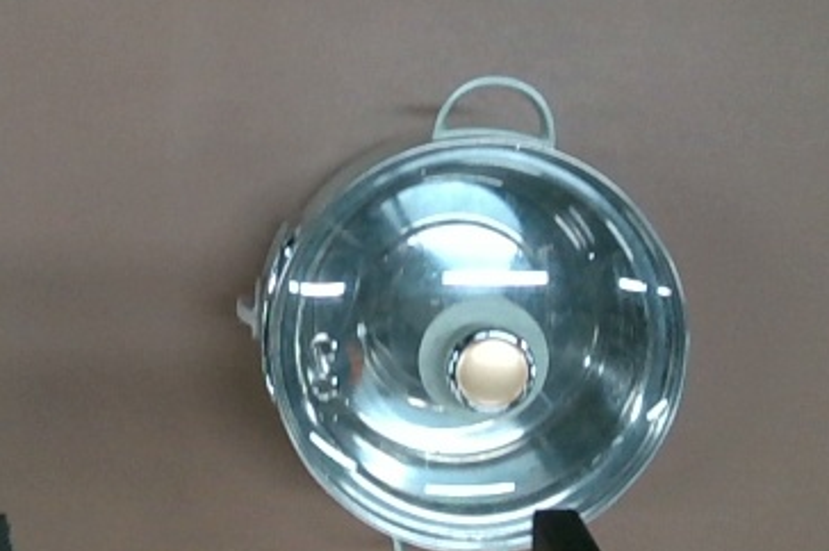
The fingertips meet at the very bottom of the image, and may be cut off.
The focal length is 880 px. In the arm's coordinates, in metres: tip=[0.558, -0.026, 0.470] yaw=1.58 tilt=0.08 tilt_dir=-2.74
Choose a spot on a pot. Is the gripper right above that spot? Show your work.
Pot: pixel (474, 351)
Going straight down, the gripper lands at: (326, 277)
Gap right in the picture ≈ 0.079 m
Gap up in the picture ≈ -0.031 m
Picture right, in the arm's axes = (cos(yaw), sin(yaw)) = (cos(1.58), sin(1.58)) = (-0.009, 1.000)
Picture up, in the arm's axes = (-sin(yaw), cos(yaw)) = (-1.000, -0.009)
Move = gap right × picture right + gap up × picture up = 0.079 × (-0.009, 1.000) + (-0.031) × (-1.000, -0.009) = (0.030, 0.079) m
Goal = tip + move = (0.558, -0.026) + (0.030, 0.079) = (0.588, 0.053) m
Length of the move = √(0.030² + 0.079²) = 0.085 m
Lined up (within 0.02 m)? 0.085 ≥ 0.02, so no
